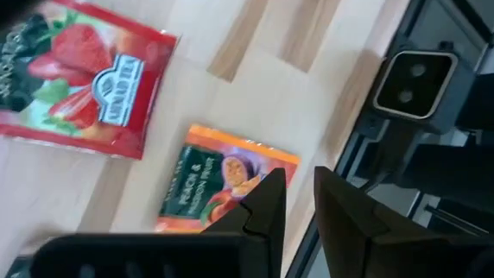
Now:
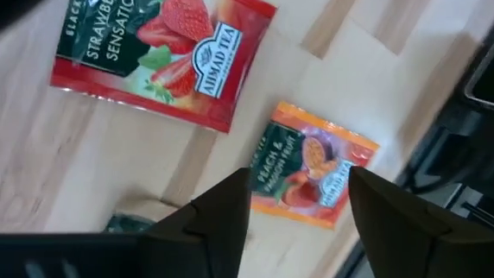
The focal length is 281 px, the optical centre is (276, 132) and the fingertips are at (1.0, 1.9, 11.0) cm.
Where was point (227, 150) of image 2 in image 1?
[143, 177]
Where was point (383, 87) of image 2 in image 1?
[298, 104]
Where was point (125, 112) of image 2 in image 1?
[24, 149]
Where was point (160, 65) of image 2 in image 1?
[57, 98]
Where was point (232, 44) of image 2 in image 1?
[134, 73]
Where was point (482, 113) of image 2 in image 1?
[390, 119]
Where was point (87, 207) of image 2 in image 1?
out of view
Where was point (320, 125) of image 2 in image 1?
[238, 144]
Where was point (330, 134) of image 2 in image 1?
[249, 151]
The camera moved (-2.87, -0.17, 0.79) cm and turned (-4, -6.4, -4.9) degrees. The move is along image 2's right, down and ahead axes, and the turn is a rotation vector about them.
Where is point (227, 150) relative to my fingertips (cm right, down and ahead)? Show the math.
Match in image 1: (143, 177)
Lens distortion: small
With the camera's turn undone = (143, 177) rotated by (4, 6.4, 4.9) degrees = (178, 146)
Shift in x = 178 - 227 = -49 px
Pixels from centre = 178 - 276 = -98 px
Depth = (focal length * move right - pixels from centre * move ahead) / shift = (281 * (-2.87) - (-98) * 0.79) / (-49) = (-806.47 - (-77.42)) / (-49) = -729.05 / (-49) = 14.9 cm
Right of the camera = (x - centre x) * depth / focal length = (227 - 276) * 14.9 / 281 = -2.6 cm
Down from the camera = (y - centre y) * depth / focal length = (150 - 132) * 14.9 / 281 = 1.0 cm
From the fingertips = (right, down, depth) - fingertips = (-2.6, 1.0, 14.9) - (1.0, 1.9, 11.0) = (-3.6, -0.9, 3.9) cm
Between the fingers? no
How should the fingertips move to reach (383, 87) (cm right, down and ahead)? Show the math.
Match in image 1: (298, 104)
Lens distortion: small
With the camera's turn undone = (298, 104) rotated by (4, 6.4, 4.9) degrees = (334, 87)
Shift in x = 334 - 383 = -49 px
Pixels from centre = 334 - 276 = 58 px
Depth = (focal length * move right - pixels from centre * move ahead) / shift = (281 * (-2.87) - 58 * 0.79) / (-49) = (-806.47 - 45.82) / (-49) = -852.29 / (-49) = 17.4 cm
Right of the camera = (x - centre x) * depth / focal length = (383 - 276) * 17.4 / 281 = 6.6 cm
Down from the camera = (y - centre y) * depth / focal length = (87 - 132) * 17.4 / 281 = -2.8 cm
From the fingertips = (right, down, depth) - fingertips = (6.6, -2.8, 17.4) - (1.0, 1.9, 11.0) = (5.6, -4.7, 6.4) cm
Between the fingers? no
